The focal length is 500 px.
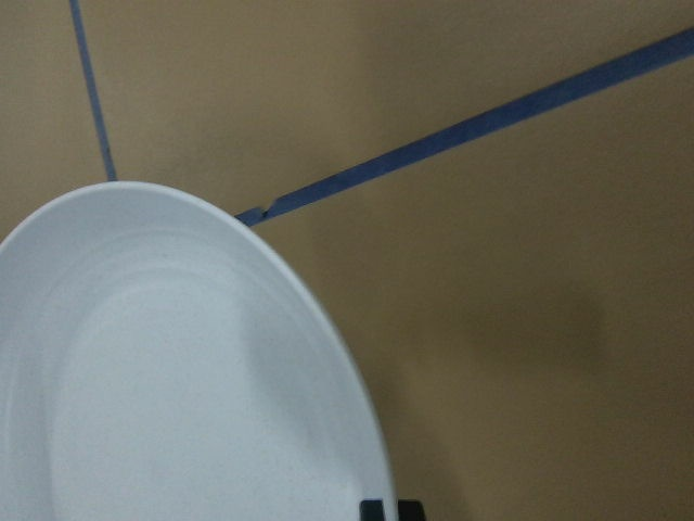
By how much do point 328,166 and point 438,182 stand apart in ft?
0.207

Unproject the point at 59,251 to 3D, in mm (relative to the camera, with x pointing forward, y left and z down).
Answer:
(196, 113, -3)

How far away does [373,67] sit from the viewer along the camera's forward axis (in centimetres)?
25.2

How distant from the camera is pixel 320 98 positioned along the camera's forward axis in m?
0.269

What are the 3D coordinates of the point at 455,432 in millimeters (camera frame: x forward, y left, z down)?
(240, -51, 83)

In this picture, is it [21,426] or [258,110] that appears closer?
[21,426]

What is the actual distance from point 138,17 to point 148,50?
0.084 feet

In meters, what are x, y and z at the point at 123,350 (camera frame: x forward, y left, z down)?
(0.203, 0.091, 0.037)

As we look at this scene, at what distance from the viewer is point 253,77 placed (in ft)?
0.958

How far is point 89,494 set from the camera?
211 mm

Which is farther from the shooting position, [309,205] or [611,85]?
[309,205]

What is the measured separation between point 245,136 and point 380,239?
10.8 centimetres

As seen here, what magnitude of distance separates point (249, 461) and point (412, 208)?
13.5cm

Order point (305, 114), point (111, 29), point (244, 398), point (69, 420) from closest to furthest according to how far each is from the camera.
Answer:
point (244, 398) → point (69, 420) → point (305, 114) → point (111, 29)

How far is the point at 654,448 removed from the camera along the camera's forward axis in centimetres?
19.9

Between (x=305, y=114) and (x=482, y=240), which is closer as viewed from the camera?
(x=482, y=240)

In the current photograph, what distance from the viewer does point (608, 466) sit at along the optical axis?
0.681 ft

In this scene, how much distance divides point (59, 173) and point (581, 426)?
1.321ft

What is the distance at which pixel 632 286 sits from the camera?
20.0 centimetres

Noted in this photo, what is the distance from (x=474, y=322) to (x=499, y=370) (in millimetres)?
24

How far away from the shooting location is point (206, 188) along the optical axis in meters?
0.315

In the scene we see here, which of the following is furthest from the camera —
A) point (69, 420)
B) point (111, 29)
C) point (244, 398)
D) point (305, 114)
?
point (111, 29)

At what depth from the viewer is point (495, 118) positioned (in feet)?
0.735
